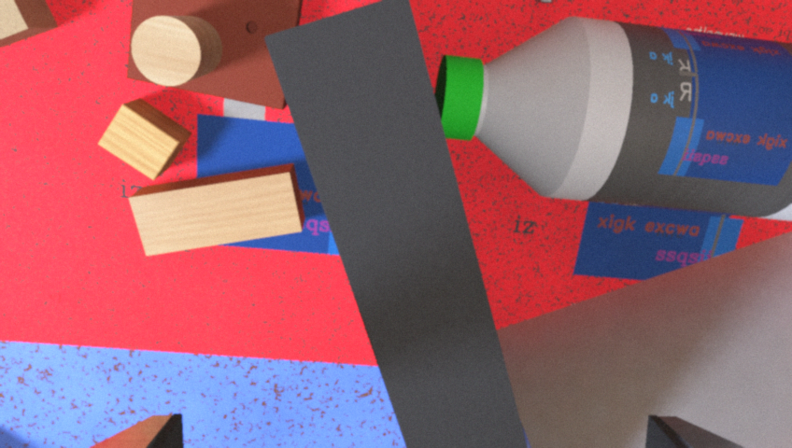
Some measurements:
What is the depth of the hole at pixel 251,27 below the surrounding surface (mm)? around 5 millimetres
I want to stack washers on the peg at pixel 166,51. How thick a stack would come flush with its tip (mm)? around 34 millimetres
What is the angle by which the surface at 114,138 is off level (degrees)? around 0 deg
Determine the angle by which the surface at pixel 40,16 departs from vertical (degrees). around 0 deg
